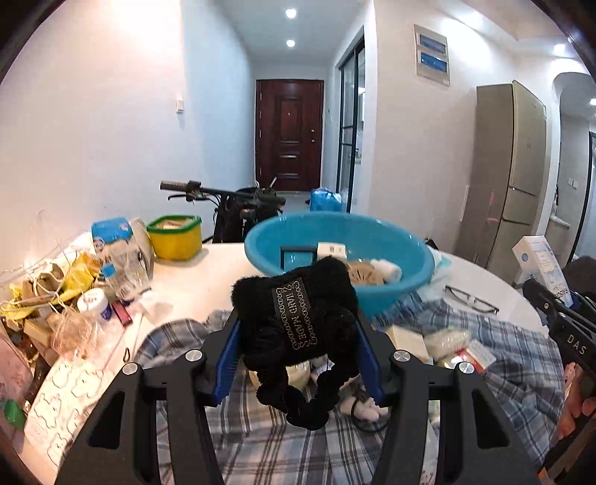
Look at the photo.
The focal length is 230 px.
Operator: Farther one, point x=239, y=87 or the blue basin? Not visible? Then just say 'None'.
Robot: point x=239, y=87
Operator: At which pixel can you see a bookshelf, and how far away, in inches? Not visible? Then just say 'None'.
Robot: None
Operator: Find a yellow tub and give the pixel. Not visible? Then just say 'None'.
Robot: x=175, y=242
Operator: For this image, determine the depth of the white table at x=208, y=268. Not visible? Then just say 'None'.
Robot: around 19.3 inches
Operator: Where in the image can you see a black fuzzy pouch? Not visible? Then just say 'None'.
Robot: x=298, y=328
